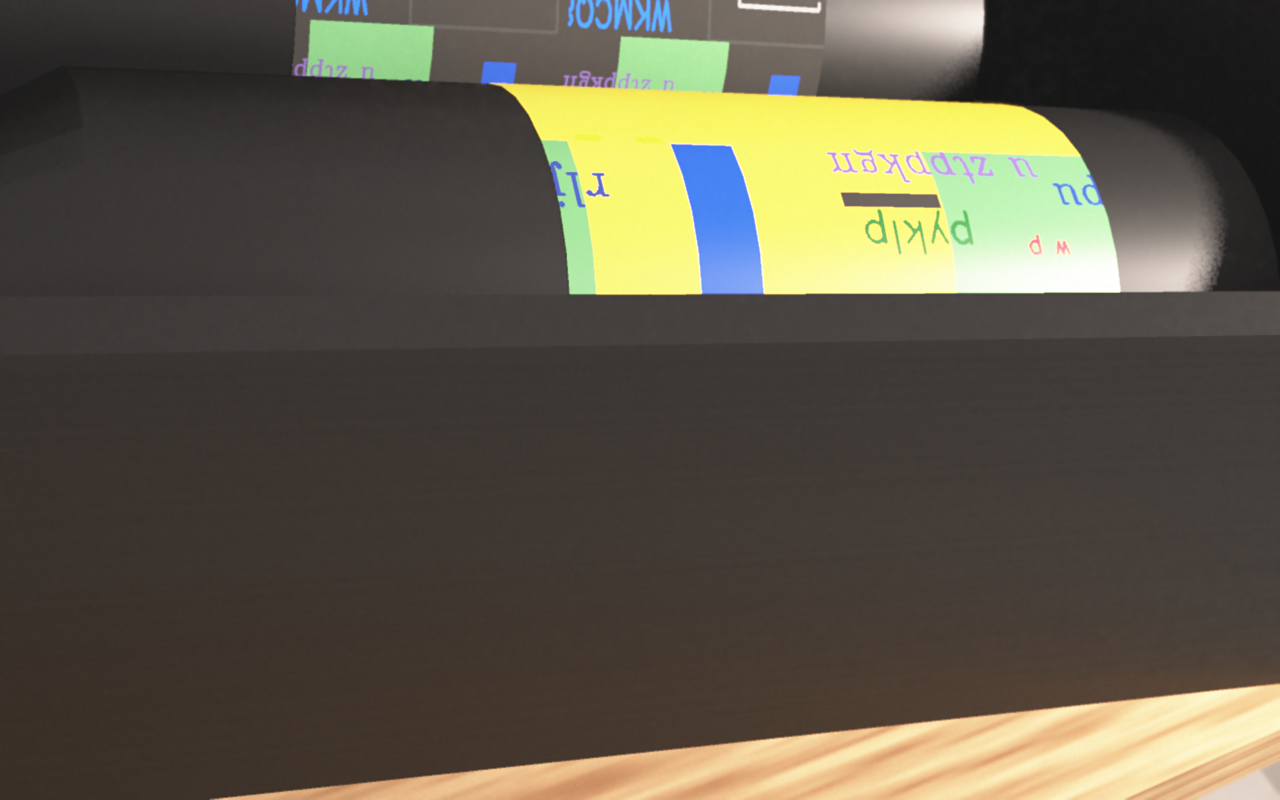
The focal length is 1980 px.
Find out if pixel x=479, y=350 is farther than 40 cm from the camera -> No.
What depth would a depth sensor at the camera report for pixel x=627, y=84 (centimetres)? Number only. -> 40.9
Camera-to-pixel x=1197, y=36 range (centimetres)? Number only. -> 45.4
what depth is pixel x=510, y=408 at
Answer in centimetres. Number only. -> 28.2
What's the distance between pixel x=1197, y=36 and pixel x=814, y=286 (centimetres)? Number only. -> 15.1
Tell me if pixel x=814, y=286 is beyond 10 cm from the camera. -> Yes.
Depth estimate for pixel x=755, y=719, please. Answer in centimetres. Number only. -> 38.3
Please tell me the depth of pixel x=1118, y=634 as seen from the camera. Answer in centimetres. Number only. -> 40.0
